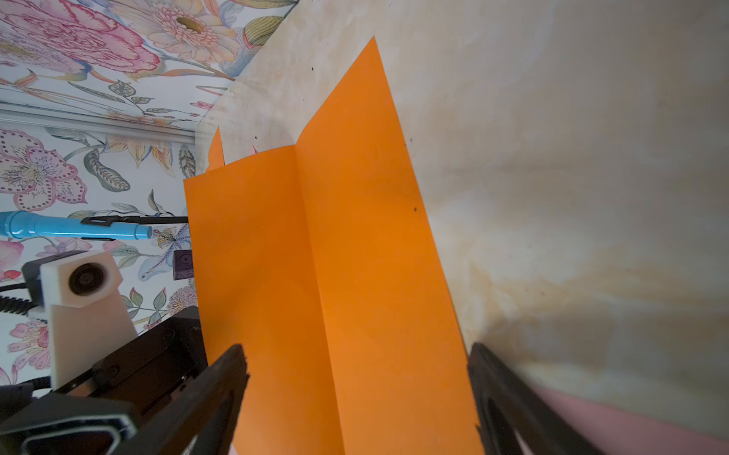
Is point (652, 388) more remote from the camera than point (432, 41)? Answer yes or no.
no
Guess how far point (384, 258) is from the lens. Report lengths in centimetres.
13.3 cm
How far into the scene is point (256, 245), counting from the camera in centimetres?
17.5 cm
how far away is point (469, 35) from the camera in this shot
Report lengths in centimetres.
9.9 cm
How much distance separates the camera from point (539, 253) in centimetres?
8.2 cm
